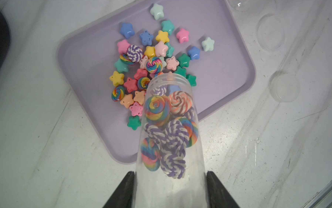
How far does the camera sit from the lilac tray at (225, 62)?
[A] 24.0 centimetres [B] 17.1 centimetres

[A] 24.0 centimetres

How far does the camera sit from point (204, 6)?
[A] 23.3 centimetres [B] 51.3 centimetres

[A] 23.3 centimetres

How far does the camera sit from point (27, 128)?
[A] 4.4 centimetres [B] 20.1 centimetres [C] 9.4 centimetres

[B] 20.1 centimetres

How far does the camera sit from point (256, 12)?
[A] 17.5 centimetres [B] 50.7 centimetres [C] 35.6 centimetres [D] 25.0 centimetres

[D] 25.0 centimetres

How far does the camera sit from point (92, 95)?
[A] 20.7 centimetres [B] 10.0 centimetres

[A] 20.7 centimetres

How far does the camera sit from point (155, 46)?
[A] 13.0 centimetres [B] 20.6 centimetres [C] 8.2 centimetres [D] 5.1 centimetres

[B] 20.6 centimetres

